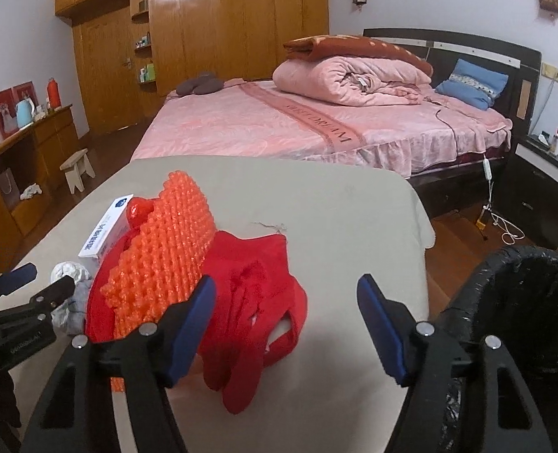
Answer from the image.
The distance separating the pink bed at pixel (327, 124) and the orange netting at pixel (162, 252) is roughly 77.5 cm.
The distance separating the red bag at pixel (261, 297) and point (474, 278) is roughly 19.0 cm.
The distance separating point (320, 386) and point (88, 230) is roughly 37.2 cm.
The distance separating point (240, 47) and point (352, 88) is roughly 236.3 cm.
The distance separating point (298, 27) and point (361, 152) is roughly 291.6 cm.
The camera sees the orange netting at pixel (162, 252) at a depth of 15.3 cm.
